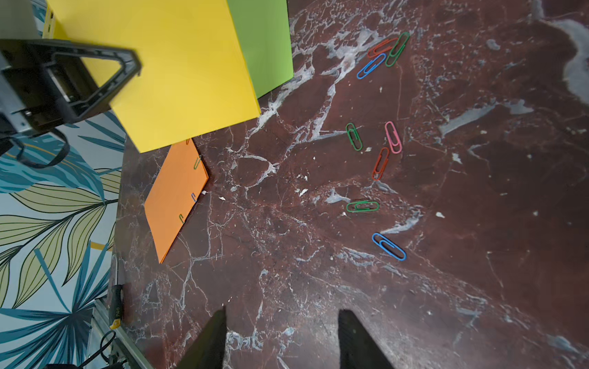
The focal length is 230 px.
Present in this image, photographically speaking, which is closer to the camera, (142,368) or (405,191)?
(405,191)

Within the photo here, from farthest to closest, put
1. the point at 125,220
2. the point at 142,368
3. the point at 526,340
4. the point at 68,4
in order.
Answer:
the point at 125,220 → the point at 142,368 → the point at 68,4 → the point at 526,340

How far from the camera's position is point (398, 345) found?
0.187m

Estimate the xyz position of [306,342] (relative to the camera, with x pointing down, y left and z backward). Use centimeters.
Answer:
(14.9, -1.1, -23.3)

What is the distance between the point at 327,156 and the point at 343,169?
0.076 ft

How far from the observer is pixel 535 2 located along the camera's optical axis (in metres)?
0.165

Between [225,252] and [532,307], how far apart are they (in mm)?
300

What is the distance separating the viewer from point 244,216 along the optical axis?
307 millimetres

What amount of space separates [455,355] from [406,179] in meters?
0.120

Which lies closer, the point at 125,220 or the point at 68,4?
the point at 68,4

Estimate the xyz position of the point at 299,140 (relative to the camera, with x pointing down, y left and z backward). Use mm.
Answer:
(-46, -5, -266)

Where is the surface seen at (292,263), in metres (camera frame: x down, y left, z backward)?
(0.080, 0.003, -0.253)

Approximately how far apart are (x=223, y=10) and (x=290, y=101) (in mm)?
108

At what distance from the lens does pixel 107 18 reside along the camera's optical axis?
0.199 metres

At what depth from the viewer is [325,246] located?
9.17 inches

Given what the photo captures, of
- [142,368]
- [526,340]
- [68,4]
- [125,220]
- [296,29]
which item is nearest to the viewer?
[526,340]

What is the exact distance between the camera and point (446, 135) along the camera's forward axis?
0.185m

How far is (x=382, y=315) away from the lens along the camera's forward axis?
0.642 ft

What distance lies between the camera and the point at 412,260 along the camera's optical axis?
0.188 meters

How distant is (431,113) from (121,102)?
0.973ft

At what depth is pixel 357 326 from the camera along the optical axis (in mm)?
83

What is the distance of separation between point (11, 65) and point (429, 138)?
0.334m

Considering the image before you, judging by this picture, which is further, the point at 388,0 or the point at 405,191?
the point at 388,0
